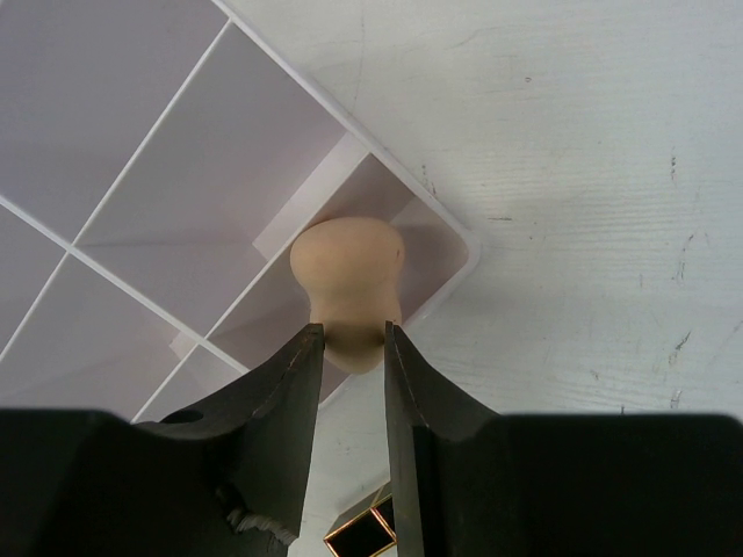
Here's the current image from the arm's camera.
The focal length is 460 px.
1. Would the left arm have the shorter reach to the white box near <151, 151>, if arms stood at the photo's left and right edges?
Yes.
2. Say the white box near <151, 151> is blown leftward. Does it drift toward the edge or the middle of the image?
The edge.
